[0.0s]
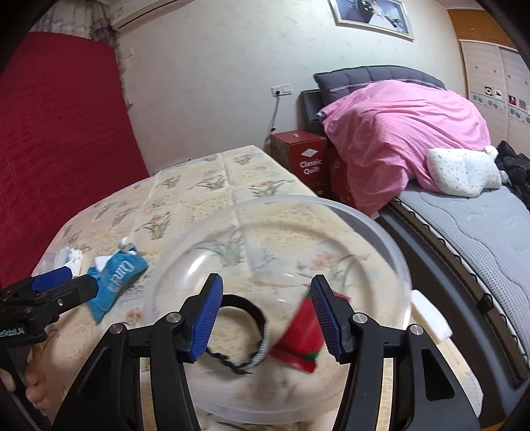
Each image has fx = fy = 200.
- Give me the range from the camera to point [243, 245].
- ~0.24 meters
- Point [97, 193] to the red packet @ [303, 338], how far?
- ~1.32 meters
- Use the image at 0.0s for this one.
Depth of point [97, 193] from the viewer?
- ~0.90 meters
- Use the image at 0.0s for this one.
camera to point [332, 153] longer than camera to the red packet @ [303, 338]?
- yes
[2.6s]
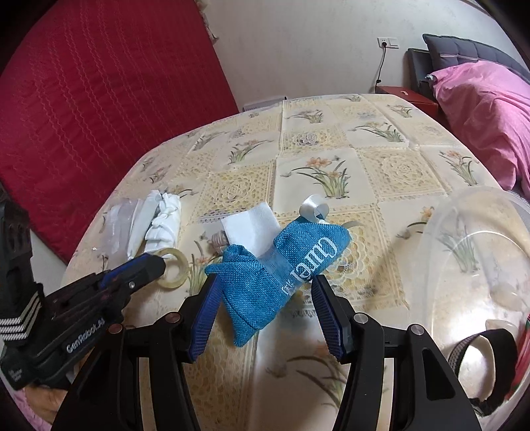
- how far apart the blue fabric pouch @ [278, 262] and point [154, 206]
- ~0.16 meters
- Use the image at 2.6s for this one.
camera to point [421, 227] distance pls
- ~0.14 meters
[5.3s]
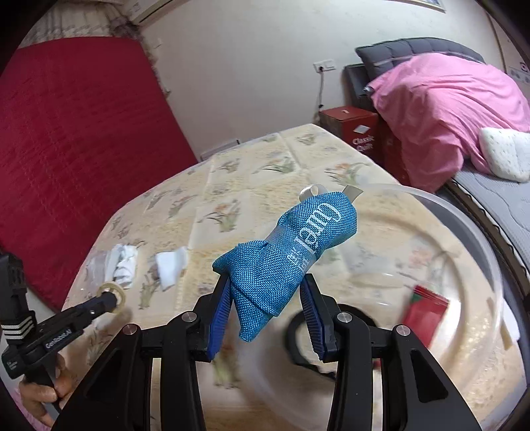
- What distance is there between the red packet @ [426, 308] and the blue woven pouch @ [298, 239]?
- ~0.11 meters
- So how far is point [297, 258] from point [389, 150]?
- ~1.34 meters
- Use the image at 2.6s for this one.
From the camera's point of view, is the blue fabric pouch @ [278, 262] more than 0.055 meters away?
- yes
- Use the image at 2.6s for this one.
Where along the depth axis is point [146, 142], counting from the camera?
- ~0.74 meters
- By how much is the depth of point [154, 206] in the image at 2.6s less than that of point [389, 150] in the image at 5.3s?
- 0.88 meters
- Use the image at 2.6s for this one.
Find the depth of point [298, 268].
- ~0.12 meters
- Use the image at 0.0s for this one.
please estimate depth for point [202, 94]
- ~1.42 meters
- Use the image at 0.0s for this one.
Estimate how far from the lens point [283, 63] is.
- ~1.34 meters
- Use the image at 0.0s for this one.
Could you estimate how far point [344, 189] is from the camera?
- ~1.22 meters
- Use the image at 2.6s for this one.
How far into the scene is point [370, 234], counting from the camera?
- ~0.15 meters
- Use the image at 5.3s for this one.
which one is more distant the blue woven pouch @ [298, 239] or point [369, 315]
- point [369, 315]
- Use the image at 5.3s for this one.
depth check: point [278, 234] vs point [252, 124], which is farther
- point [252, 124]
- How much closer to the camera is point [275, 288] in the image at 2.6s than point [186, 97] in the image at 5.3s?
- 1.35 meters
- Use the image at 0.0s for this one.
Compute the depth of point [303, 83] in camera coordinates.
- ~1.45 meters
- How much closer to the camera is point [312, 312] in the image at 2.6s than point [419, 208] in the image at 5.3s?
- 0.06 meters
